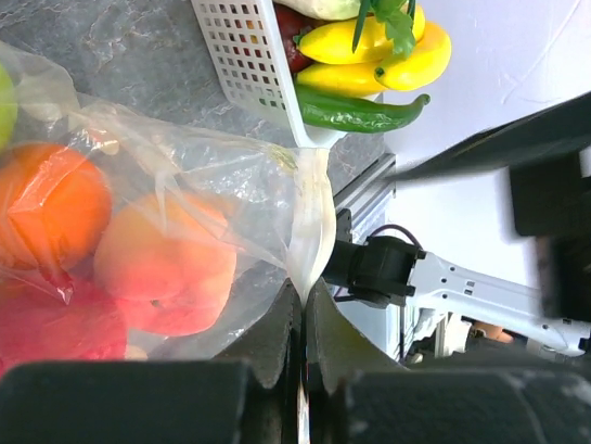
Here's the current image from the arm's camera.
[INFO] the orange fruit at (43,208) to the surface at (367,249) straight line (centimetres): 39.3
[INFO] measured depth of the zipper at (312,213) (centimetres): 13.1
[INFO] real distance the surface at (169,39) to the zipper at (312,213) (centimetres): 27.7
[INFO] distance the surface at (398,10) to the green chili at (357,111) (centimetres): 8.3
[INFO] estimated depth of the green chili at (357,111) (centimetres): 36.2
[INFO] d(the surface at (206,306), the surface at (126,309)) (centimetres): 4.1
